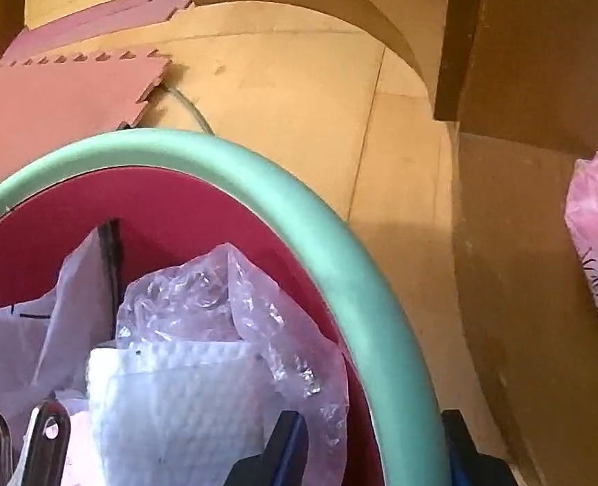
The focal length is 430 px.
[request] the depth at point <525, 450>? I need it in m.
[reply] 0.183
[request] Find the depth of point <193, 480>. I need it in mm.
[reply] 98
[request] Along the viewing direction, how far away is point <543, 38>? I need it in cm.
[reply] 18.7
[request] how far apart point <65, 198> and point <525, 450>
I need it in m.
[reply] 0.254
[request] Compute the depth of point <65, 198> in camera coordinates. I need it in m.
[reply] 0.154
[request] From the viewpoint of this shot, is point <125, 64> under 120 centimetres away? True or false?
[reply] True.
